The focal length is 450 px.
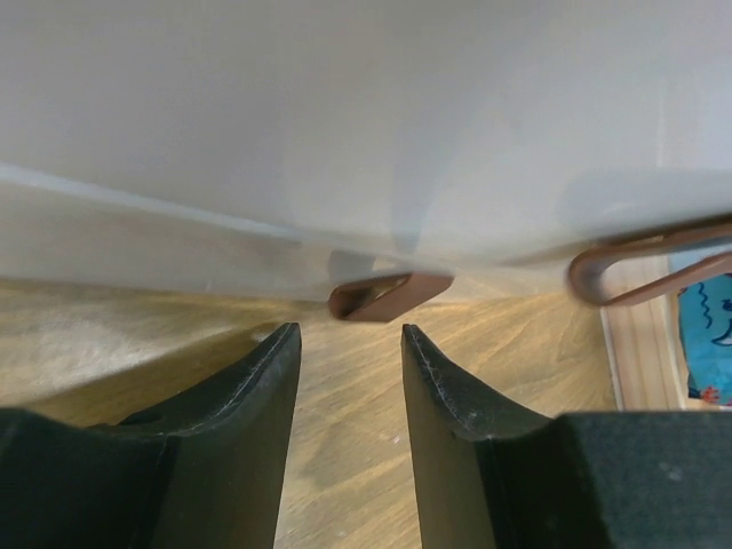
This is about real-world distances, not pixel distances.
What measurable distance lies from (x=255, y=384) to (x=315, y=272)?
0.125 feet

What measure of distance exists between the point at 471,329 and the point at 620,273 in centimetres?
16.3

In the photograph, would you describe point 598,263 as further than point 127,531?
Yes

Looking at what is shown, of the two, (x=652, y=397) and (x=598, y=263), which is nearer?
(x=598, y=263)

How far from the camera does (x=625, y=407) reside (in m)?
0.417

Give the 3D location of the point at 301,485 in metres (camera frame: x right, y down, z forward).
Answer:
(-0.024, 0.074, 0.161)

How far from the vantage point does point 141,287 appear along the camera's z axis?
128 millimetres

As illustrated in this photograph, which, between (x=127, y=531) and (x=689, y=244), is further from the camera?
(x=689, y=244)

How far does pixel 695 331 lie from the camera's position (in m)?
0.400

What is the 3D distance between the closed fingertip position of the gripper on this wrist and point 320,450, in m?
0.051

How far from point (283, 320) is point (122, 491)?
0.118 meters

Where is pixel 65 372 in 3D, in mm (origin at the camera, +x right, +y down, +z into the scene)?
(-78, 24, 114)

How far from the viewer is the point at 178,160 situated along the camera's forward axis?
0.056 metres

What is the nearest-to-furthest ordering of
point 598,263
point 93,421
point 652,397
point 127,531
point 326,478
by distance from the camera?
1. point 127,531
2. point 598,263
3. point 93,421
4. point 326,478
5. point 652,397

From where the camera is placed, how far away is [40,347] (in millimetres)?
111

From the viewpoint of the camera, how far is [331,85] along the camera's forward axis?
0.045 meters

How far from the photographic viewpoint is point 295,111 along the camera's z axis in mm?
48

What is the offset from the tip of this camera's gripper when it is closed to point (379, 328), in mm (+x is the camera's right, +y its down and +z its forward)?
(11, 3, 52)

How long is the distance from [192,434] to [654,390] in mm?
446

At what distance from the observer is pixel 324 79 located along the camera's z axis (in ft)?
0.144

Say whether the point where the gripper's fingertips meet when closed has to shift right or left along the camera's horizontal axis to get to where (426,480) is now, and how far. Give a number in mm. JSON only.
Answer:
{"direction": "right", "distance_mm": 17}

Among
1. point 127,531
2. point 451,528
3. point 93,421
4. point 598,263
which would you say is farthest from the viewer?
point 93,421

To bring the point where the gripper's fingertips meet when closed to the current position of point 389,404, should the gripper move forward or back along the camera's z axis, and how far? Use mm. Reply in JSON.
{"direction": "forward", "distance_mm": 51}

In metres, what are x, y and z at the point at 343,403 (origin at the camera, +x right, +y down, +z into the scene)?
(-0.010, 0.050, 0.180)

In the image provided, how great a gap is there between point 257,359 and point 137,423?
0.133 ft

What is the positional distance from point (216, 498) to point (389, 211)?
0.174ft

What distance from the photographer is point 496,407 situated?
81mm
